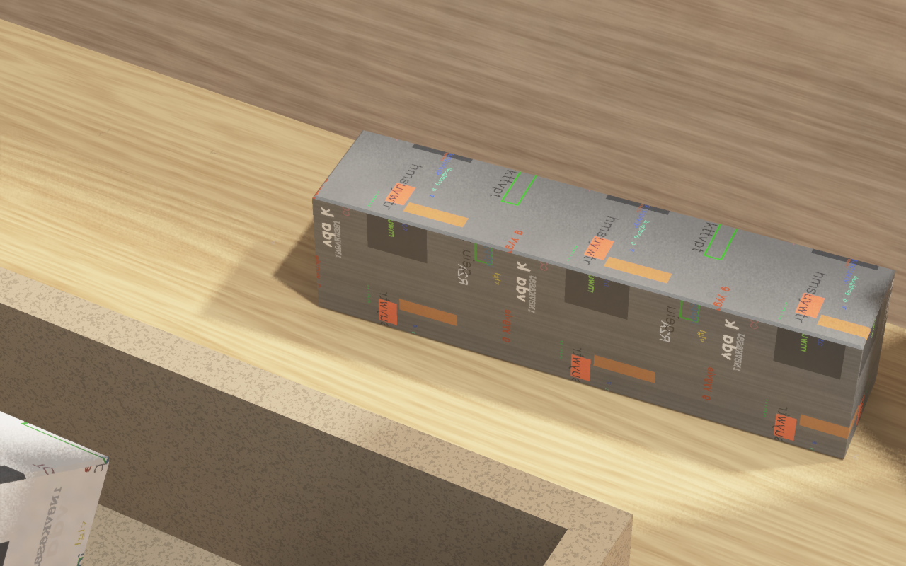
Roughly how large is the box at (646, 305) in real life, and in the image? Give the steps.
True span ≈ 18.5 cm
Endpoints: (313, 216), (878, 367)
Span in pixels = sqrt((878 - 313)^2 + (367 - 216)^2) = 585 px
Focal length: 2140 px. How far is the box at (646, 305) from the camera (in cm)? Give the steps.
Distance from the camera = focal length * true span / span in pixels = 2140 * 18.5 / 585 = 67.7 cm
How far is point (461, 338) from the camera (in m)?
0.698
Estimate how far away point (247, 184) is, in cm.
76.5
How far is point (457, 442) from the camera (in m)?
0.670
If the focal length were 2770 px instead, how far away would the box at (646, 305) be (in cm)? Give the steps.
Distance from the camera = focal length * true span / span in pixels = 2770 * 18.5 / 585 = 87.6 cm
